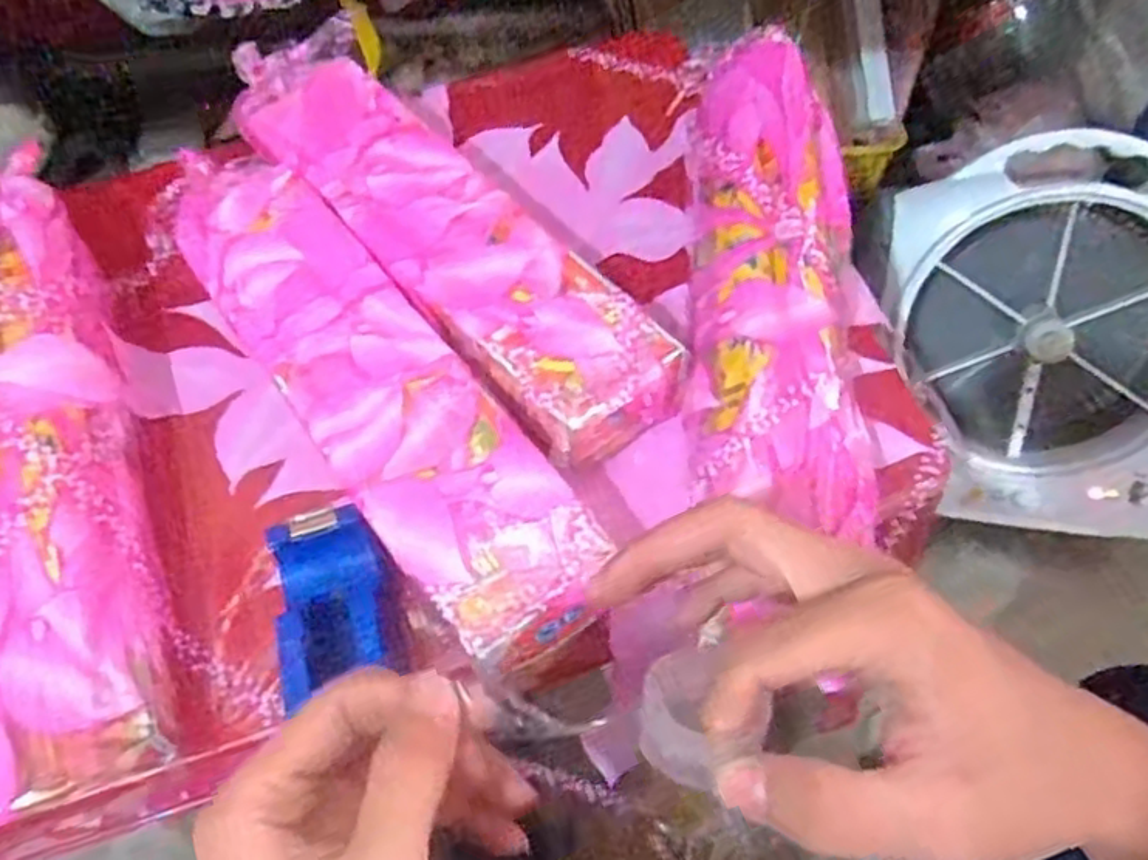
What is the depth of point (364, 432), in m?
0.453
